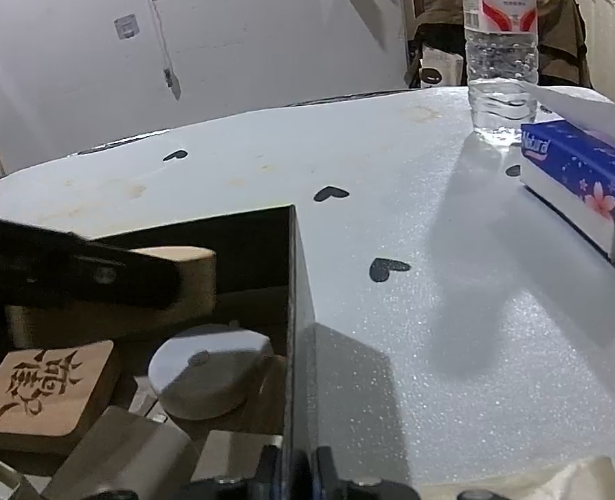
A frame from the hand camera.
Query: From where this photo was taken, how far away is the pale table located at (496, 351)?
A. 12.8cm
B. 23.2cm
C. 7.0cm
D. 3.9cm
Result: B.
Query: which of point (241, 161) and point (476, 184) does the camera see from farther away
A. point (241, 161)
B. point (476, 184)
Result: A.
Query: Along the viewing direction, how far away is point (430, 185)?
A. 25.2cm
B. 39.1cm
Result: B.
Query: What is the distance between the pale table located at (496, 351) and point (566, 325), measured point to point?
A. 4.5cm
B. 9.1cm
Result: A.
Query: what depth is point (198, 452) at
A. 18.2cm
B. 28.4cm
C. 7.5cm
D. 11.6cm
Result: A.
